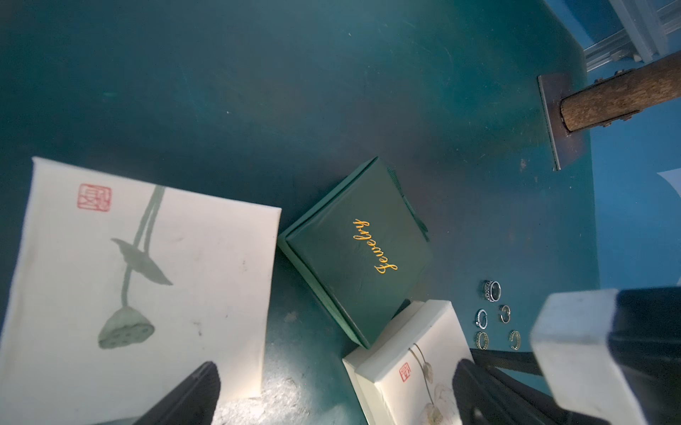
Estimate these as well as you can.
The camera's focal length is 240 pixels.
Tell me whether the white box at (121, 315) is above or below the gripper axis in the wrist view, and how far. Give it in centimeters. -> 1.9 up
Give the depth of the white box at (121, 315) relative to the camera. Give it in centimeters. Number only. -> 8.9
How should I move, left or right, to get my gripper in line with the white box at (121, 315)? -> left
